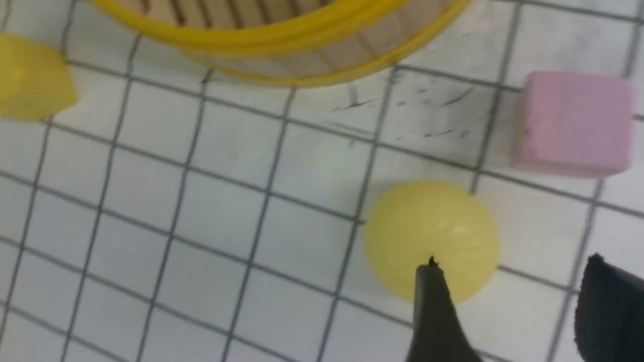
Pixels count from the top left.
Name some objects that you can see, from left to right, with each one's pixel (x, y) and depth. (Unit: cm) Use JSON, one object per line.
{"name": "yellow block", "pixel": [36, 84], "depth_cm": 24.5}
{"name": "yellow basket", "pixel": [340, 41], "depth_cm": 17.5}
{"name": "yellow round object", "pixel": [414, 222], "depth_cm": 18.7}
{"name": "pink block", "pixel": [577, 124], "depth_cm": 16.5}

